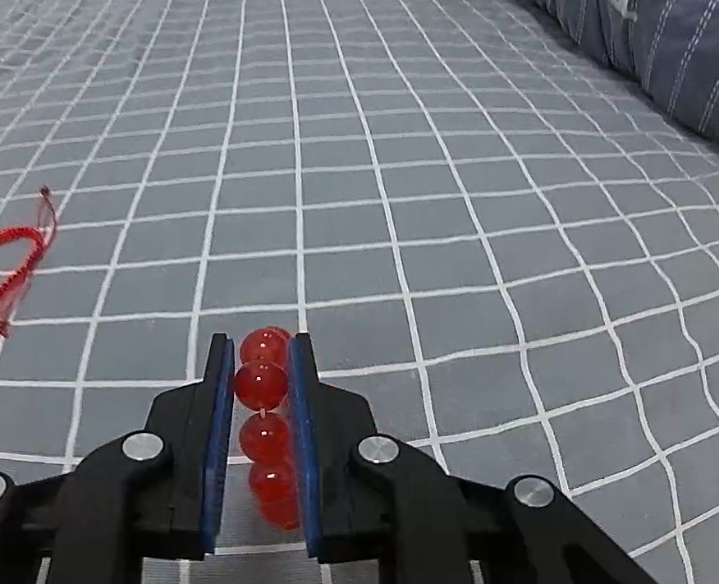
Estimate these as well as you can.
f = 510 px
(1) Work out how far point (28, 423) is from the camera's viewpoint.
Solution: 179 mm.
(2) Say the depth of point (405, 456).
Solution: 77 mm.
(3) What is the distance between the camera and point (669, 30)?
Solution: 344 mm.
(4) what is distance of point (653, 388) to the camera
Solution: 211 mm.
